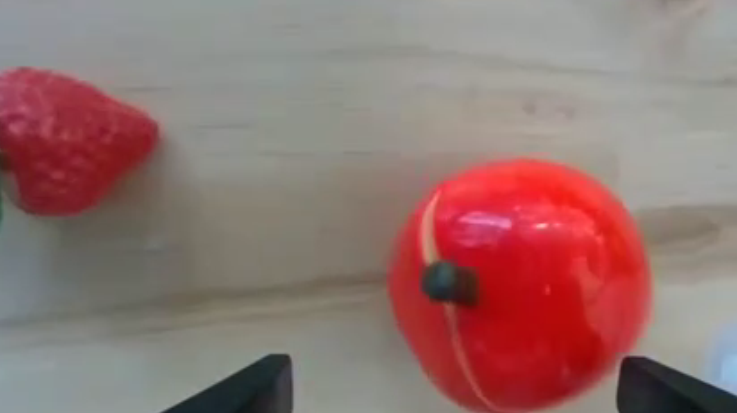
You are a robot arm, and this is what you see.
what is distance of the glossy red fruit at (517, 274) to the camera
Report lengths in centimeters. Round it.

12 centimeters.

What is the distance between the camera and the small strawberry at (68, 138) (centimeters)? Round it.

12 centimeters.

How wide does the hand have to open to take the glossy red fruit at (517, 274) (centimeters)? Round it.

6 centimeters.

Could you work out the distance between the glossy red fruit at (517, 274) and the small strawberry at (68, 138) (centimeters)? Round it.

10 centimeters.

